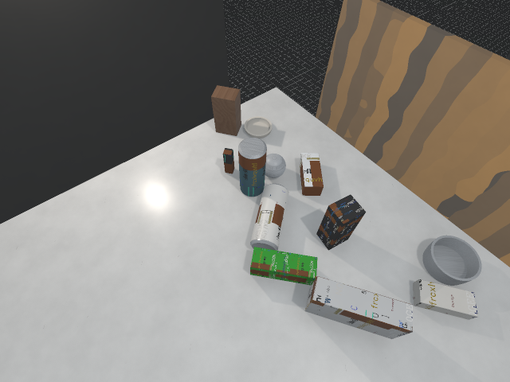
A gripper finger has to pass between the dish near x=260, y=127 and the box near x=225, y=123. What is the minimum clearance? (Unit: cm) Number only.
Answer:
1.1
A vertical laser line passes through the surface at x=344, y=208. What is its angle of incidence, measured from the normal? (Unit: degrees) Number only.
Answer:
0
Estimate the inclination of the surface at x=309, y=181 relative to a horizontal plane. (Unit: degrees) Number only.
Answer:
1
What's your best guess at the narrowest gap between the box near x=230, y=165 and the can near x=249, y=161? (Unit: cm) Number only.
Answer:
3.2
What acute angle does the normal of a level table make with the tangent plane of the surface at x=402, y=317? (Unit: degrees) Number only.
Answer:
90
